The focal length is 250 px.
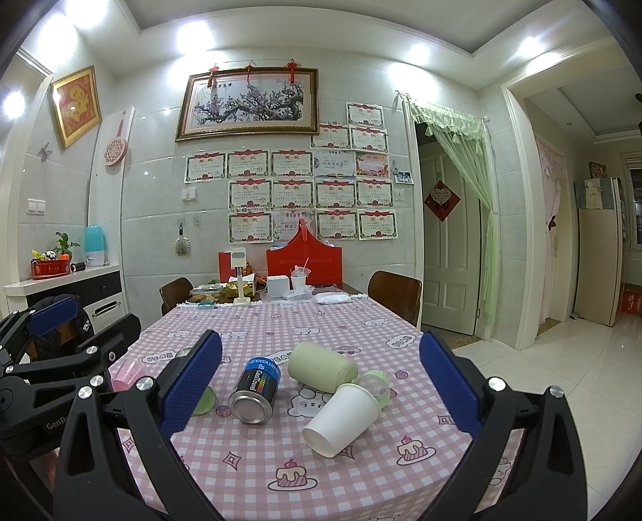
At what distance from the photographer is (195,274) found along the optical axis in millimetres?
1420

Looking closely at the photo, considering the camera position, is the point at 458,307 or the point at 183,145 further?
the point at 458,307

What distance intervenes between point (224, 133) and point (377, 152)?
1.031 m

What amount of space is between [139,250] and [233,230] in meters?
0.695

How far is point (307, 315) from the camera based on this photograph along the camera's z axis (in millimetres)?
834

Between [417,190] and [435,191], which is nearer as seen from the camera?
[417,190]

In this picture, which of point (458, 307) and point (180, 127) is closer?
point (180, 127)

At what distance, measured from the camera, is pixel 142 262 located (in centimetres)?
134.4

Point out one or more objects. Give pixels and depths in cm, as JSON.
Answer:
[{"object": "pink checked tablecloth", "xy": [257, 460], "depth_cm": 22.5}, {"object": "blue can", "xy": [257, 391], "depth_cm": 29.6}, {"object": "pale green cup", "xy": [321, 367], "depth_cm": 37.3}, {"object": "white cup", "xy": [342, 414], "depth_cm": 25.3}]

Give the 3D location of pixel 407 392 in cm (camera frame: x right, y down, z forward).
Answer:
(15.1, 22.4, 36.5)

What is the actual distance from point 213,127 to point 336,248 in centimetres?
111.8

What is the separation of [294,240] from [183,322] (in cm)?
73.2

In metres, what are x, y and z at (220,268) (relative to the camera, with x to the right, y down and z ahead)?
(-0.550, 0.036, 1.306)

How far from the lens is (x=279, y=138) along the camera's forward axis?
1438 mm

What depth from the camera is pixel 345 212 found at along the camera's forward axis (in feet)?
5.098

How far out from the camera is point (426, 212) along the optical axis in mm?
2415

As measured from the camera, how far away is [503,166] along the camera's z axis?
164.3cm

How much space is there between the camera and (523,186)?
4.828 feet
